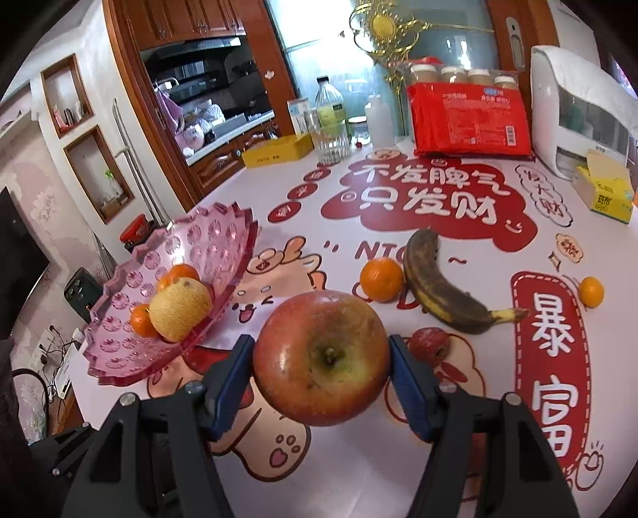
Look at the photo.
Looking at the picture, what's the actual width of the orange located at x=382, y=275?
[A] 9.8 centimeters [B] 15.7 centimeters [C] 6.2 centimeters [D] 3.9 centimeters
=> [D]
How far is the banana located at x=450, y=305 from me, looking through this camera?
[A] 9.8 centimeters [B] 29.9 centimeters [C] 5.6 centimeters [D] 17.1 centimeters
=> [D]
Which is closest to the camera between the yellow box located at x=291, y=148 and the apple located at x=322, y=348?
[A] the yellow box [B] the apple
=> [B]
